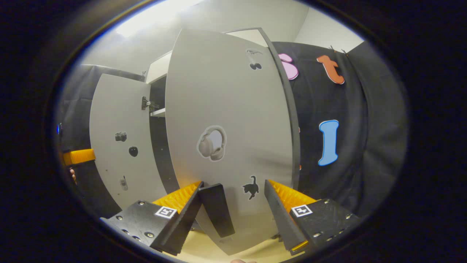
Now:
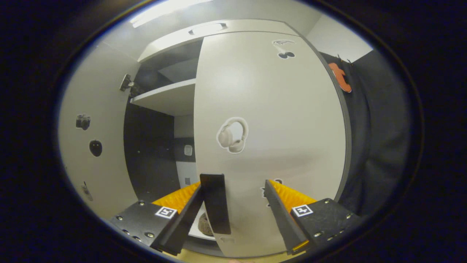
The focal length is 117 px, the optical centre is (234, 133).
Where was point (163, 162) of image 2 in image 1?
hidden
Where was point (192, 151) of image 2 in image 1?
hidden
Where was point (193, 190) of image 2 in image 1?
on the gripper
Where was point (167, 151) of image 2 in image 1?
hidden
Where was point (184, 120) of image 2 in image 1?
hidden
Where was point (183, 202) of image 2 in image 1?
on the gripper
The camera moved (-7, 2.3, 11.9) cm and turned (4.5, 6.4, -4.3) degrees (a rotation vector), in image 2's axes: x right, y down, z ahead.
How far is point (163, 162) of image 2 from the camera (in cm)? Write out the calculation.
In image 1: hidden, so can't triangulate
Estimated depth ~ 39.2 cm
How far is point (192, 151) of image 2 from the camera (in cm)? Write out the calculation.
In image 1: hidden, so can't triangulate
Estimated depth ~ 49.7 cm
